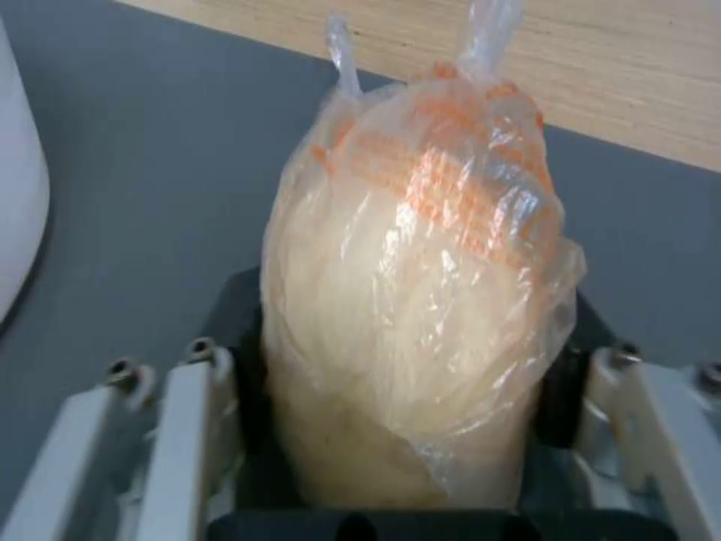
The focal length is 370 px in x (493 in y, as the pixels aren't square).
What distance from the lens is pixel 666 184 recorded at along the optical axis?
16.0 cm

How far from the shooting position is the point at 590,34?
0.240m

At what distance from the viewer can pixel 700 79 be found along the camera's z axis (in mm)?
214

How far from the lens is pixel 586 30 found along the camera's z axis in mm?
244
